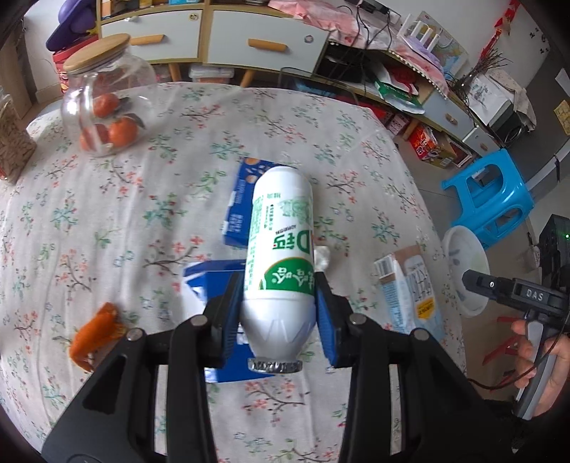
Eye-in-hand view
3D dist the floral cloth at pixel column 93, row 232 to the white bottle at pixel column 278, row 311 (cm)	20
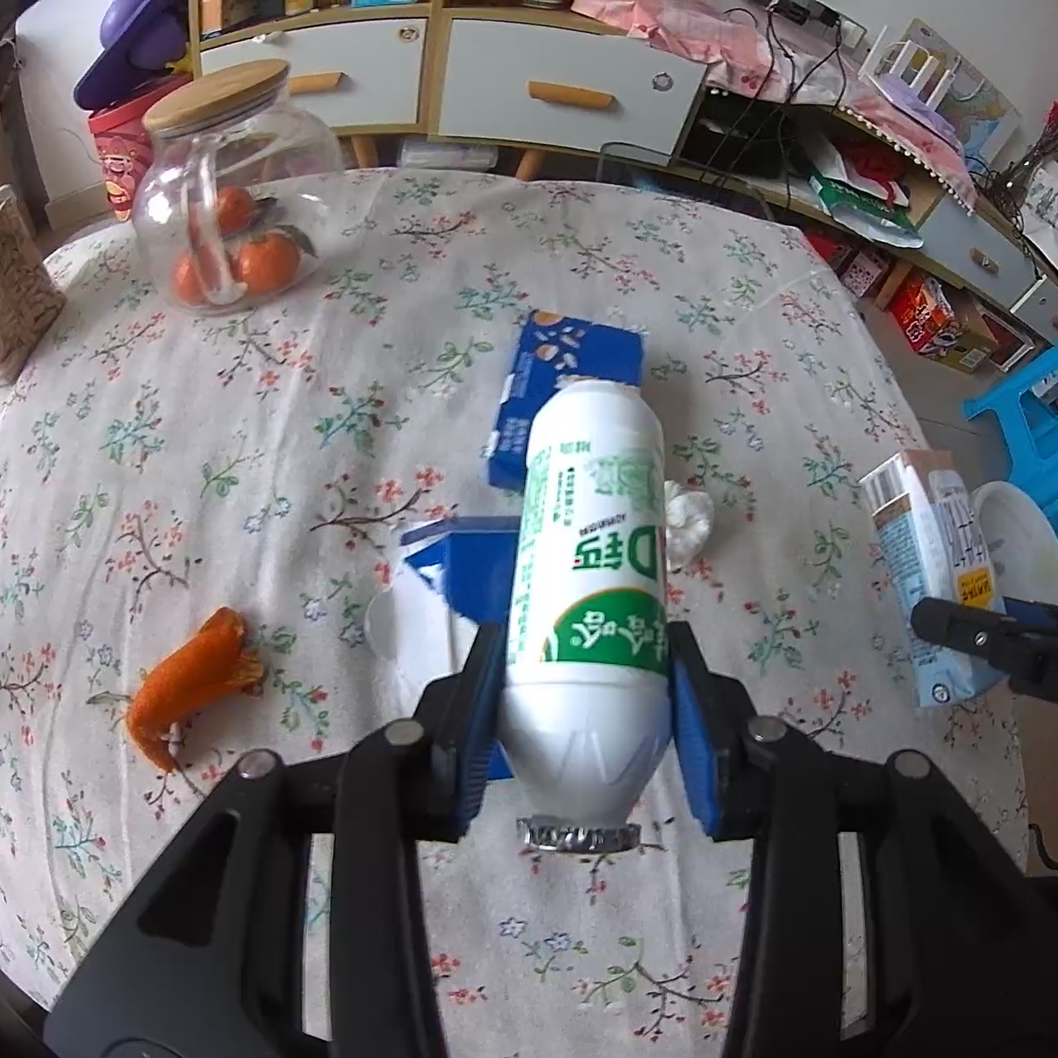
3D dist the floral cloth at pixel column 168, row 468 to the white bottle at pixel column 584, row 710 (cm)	22
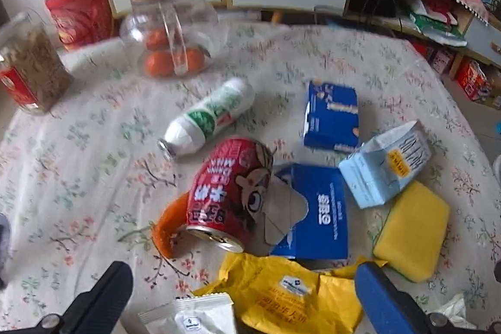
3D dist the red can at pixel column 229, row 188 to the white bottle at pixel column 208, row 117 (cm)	9
